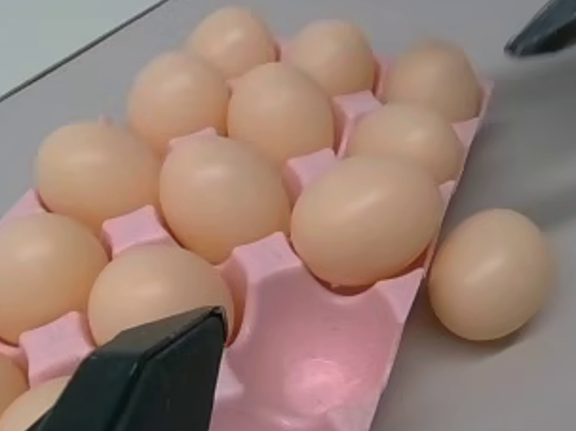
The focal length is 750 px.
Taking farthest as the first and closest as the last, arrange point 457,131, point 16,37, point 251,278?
point 16,37
point 457,131
point 251,278

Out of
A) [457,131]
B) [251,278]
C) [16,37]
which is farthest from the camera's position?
[16,37]

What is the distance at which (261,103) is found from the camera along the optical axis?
272 mm

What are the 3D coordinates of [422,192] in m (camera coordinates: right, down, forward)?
(0.042, -0.007, 0.230)

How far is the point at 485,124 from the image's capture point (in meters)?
0.330

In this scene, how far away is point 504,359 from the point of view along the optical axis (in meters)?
0.234

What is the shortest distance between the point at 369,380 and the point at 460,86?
0.133 meters

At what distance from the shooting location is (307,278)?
22.8cm

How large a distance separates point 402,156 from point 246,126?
0.058 m

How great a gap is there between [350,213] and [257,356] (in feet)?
0.165

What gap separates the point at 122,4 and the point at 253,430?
11.50 inches

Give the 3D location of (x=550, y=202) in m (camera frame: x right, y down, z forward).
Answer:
(0.104, -0.006, 0.289)

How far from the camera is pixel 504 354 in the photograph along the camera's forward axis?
0.236 m

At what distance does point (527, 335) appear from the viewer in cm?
24.0

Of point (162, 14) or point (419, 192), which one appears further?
point (162, 14)

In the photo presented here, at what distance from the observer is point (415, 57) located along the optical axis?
296mm

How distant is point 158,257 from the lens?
0.216 meters

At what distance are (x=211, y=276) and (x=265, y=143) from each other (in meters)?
0.067

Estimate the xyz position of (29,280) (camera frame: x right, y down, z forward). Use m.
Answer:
(-0.072, 0.019, 0.221)

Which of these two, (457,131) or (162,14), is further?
(162,14)

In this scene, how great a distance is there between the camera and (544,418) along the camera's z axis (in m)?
0.215

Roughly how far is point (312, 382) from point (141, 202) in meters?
0.081

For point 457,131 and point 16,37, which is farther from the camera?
point 16,37
